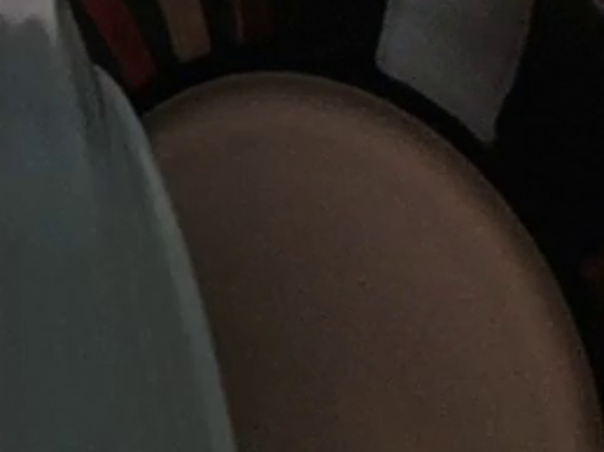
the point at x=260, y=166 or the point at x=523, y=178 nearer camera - The point at x=523, y=178.
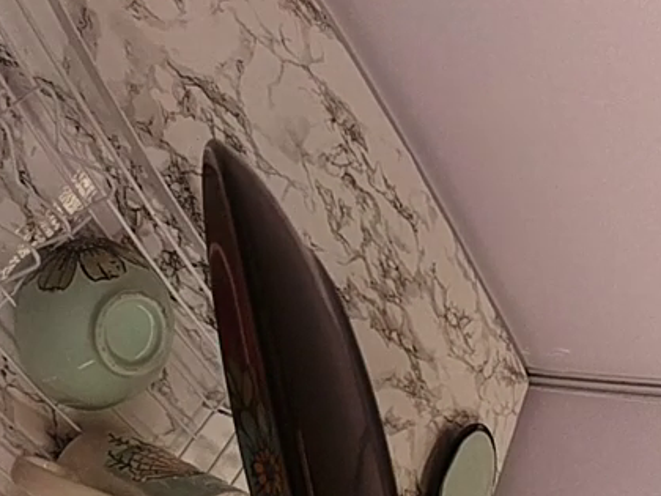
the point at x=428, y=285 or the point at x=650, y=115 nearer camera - The point at x=650, y=115.
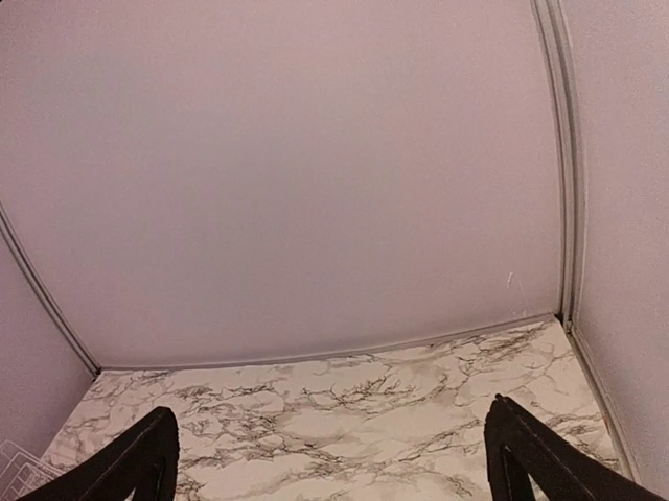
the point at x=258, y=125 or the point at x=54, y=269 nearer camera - The point at x=258, y=125.
